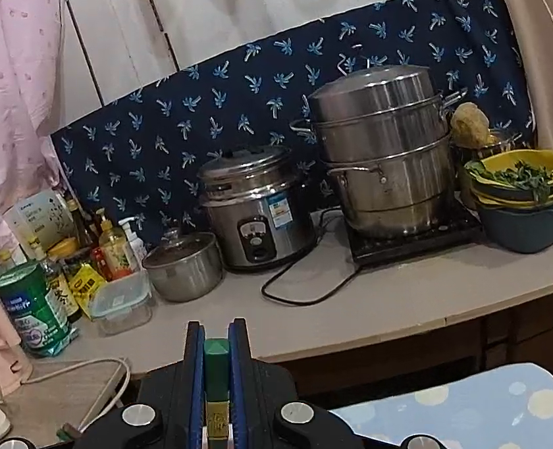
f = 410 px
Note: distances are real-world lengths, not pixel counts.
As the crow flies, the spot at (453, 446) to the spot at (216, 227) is 0.708 m.
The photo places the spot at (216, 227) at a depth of 0.956 m.
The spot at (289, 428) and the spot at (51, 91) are 1.357 m apart.
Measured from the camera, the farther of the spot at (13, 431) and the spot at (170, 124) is the spot at (170, 124).
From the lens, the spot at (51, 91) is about 1.120 m away.
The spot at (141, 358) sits 0.726 m from the camera.
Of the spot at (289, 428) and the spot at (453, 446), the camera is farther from the spot at (453, 446).
